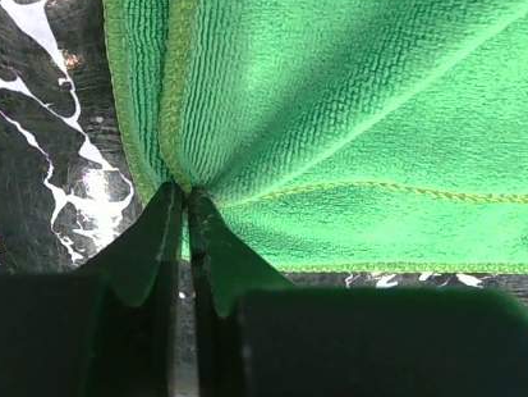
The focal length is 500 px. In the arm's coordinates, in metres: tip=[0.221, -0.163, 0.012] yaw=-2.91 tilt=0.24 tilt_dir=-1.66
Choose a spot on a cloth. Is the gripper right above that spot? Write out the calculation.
Cloth: at (353, 10)
Where the gripper would land: (186, 200)
Error right in the image ~ 0.038 m
Error up in the image ~ 0.060 m
Image right, in the arm's axes = (cos(yaw), sin(yaw)) = (cos(-2.91), sin(-2.91)) = (-0.973, -0.230)
Image up, in the arm's axes = (-sin(yaw), cos(yaw)) = (0.230, -0.973)
Move = error right * image right + error up * image up = 0.038 * (-0.973, -0.230) + 0.060 * (0.230, -0.973) = (-0.023, -0.067) m
Target = tip + move = (0.221, -0.163) + (-0.023, -0.067) = (0.198, -0.230) m
Distance to move = sqrt((-0.023)**2 + (-0.067)**2) = 0.071 m
Lined up (within 0.02 m)? 0.071 >= 0.02, so no
